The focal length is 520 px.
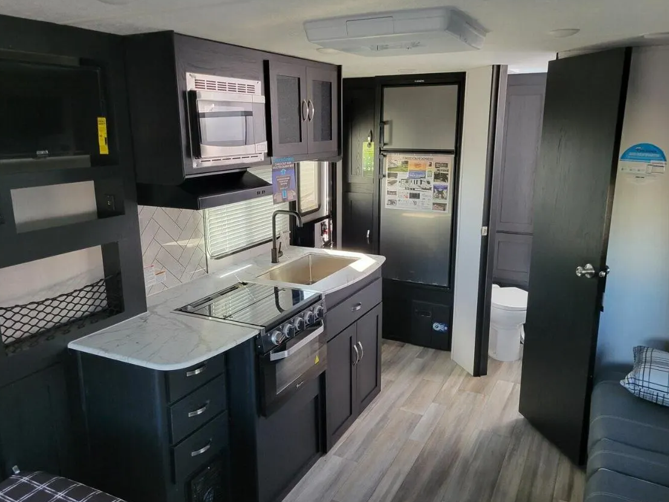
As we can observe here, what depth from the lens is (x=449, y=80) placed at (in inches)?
146

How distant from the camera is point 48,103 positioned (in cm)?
199

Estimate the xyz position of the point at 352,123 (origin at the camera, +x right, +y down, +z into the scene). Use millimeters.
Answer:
(141, -1005, 4140)

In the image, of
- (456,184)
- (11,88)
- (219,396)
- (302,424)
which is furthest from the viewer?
(456,184)

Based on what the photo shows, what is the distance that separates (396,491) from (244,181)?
1.71 metres

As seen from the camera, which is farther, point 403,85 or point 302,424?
point 403,85

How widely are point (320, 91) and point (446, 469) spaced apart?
88.4 inches

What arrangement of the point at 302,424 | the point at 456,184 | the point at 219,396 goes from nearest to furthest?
the point at 219,396 → the point at 302,424 → the point at 456,184

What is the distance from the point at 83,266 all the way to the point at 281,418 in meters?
1.11

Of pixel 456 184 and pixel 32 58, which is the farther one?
pixel 456 184

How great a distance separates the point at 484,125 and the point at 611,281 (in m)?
1.29

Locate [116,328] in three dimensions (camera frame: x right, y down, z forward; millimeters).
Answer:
(-925, 329, 2219)

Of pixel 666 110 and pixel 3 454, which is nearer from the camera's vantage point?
pixel 3 454

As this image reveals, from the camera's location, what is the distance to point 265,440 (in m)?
2.31

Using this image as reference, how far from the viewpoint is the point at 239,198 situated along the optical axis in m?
2.42

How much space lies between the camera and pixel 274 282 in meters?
2.84

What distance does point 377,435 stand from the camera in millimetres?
3045

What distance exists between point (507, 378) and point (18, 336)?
3050mm

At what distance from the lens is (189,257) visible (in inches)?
111

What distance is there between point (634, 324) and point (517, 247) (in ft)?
6.49

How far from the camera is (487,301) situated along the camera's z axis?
3.63 meters

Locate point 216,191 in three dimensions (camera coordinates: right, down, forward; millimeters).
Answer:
(-528, -269, 2350)

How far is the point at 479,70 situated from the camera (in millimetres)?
3428
